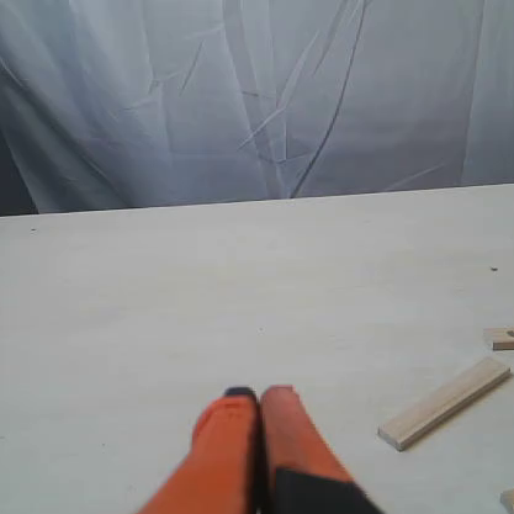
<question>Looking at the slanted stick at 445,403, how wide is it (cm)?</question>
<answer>About 1.9 cm, judging by the image.</answer>
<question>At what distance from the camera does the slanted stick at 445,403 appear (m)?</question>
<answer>Looks like 0.387 m.</answer>
